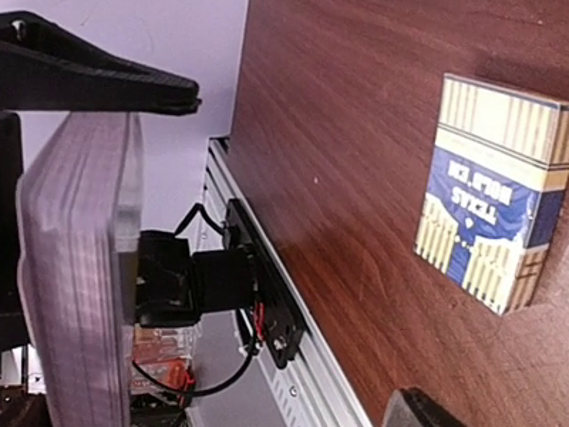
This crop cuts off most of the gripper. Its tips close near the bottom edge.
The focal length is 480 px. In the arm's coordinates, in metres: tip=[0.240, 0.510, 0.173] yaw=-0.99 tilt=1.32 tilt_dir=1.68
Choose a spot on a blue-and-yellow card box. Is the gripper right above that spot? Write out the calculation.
Blue-and-yellow card box: pixel (507, 140)
Spot straight below the gripper: (222, 423)
Error right in the picture: about -0.041 m, ignoring height (the point only appears right of the landing spot because of the viewpoint)
Error up in the picture: about 0.065 m
Picture right, in the arm's axes = (cos(yaw), sin(yaw)) = (cos(-0.99), sin(-0.99)) = (0.549, -0.836)
Picture up, in the arm's axes = (-sin(yaw), cos(yaw)) = (0.836, 0.549)
Move = error right * picture right + error up * picture up = -0.041 * (0.549, -0.836) + 0.065 * (0.836, 0.549) = (0.032, 0.070) m
Goal = tip + move = (0.240, 0.510) + (0.032, 0.070) = (0.272, 0.580) m
Distance to move = sqrt(0.032^2 + 0.070^2) = 0.077 m
Lined up (within 0.02 m)? 0.077 >= 0.02, so no
